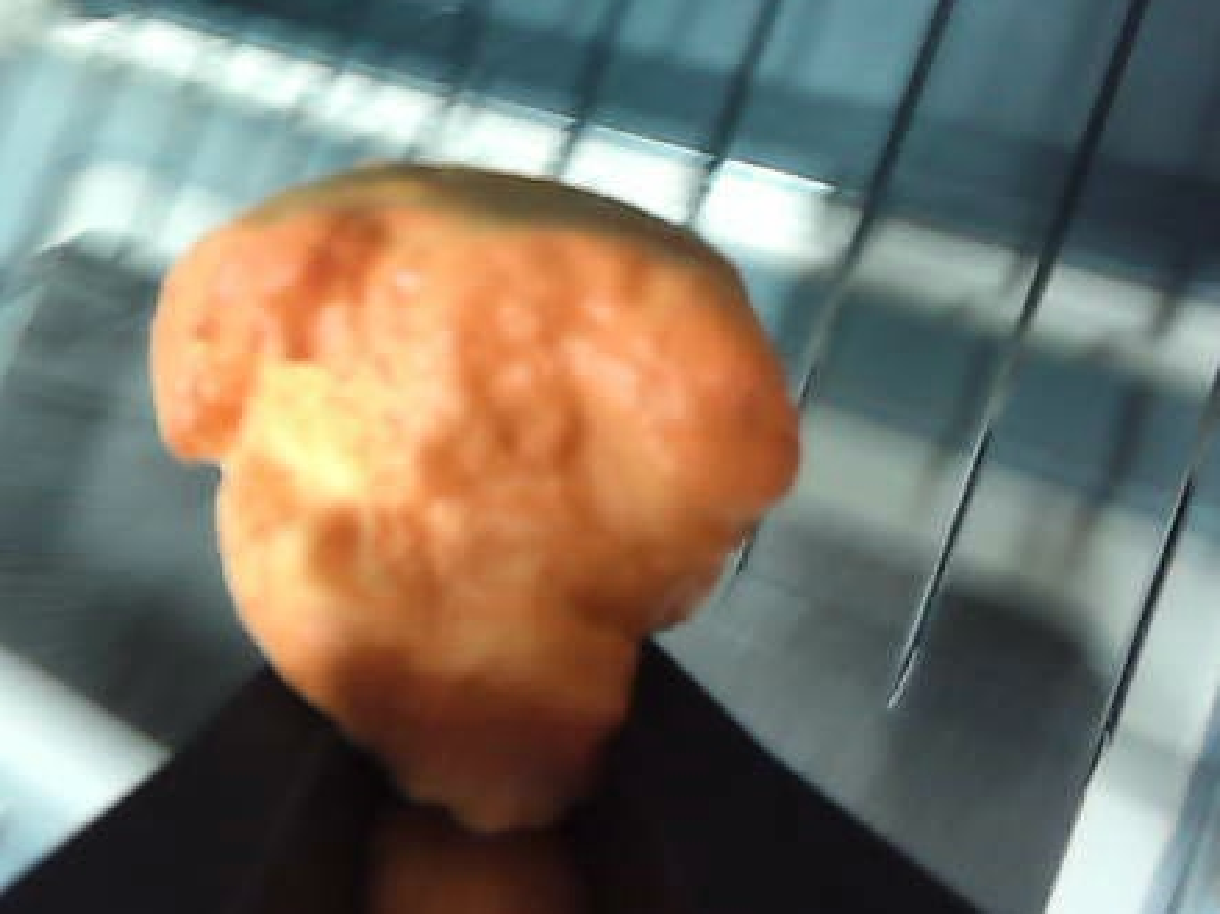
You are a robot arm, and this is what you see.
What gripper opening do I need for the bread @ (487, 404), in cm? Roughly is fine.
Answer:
About 4cm
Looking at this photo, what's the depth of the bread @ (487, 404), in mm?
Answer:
About 81mm
